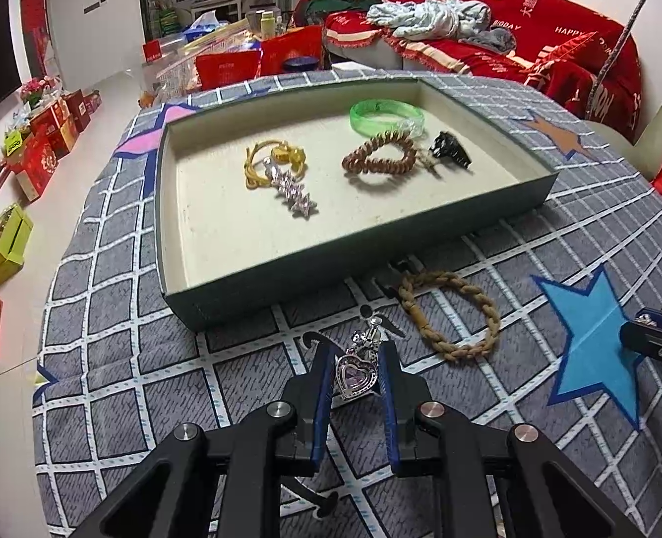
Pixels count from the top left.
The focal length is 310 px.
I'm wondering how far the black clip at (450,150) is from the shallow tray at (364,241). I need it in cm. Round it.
The 3D distance between the shallow tray at (364,241) and the black clip at (450,150) comes to 15cm.
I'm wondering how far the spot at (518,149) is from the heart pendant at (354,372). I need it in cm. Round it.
The 3D distance between the heart pendant at (354,372) and the spot at (518,149) comes to 24cm.
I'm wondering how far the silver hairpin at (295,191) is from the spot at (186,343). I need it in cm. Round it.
The 3D distance between the spot at (186,343) and the silver hairpin at (295,191) comes to 12cm.
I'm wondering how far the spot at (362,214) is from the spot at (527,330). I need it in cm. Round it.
The 3D distance between the spot at (527,330) and the spot at (362,214) comes to 13cm.
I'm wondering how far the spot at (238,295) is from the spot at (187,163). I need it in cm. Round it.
The 3D distance between the spot at (187,163) and the spot at (238,295) comes to 18cm.
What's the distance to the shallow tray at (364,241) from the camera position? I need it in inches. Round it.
The estimated depth of the shallow tray at (364,241) from the camera is 6in.
